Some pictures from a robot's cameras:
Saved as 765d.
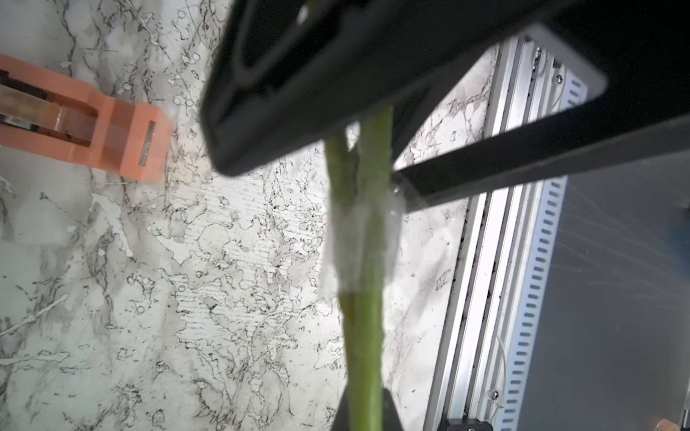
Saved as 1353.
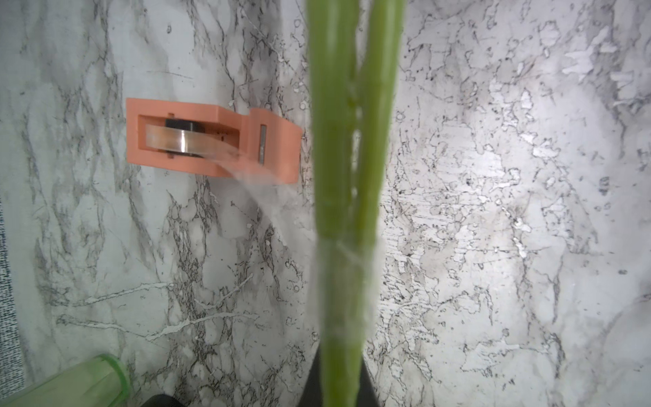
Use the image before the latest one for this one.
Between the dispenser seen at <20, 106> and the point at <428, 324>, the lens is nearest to the dispenser seen at <20, 106>.
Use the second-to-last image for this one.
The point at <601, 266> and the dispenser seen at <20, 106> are fifty-eight centimetres apart.
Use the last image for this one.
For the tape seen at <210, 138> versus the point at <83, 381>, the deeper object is the point at <83, 381>.
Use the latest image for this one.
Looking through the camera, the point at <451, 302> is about seventeen centimetres away.
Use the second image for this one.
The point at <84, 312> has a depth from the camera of twenty-eight centimetres.
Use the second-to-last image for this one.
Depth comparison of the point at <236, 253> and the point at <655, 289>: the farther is the point at <655, 289>.
